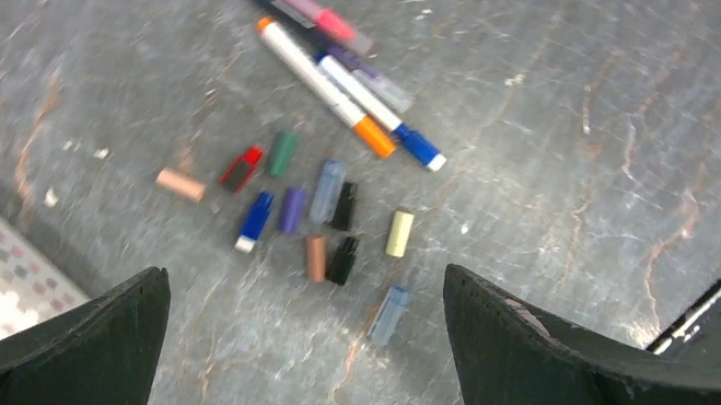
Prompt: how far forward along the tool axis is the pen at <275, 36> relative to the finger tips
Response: Something like 20.7 centimeters.

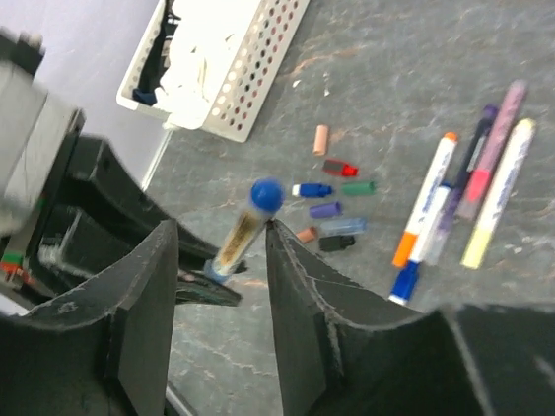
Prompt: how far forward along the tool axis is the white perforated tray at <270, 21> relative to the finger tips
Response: Something like 37.1 centimeters.

